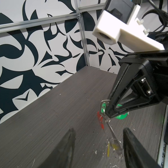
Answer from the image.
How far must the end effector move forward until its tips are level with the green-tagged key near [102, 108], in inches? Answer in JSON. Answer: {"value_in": 2.1}
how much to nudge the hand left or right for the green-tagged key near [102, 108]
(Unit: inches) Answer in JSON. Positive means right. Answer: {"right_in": 0.3}
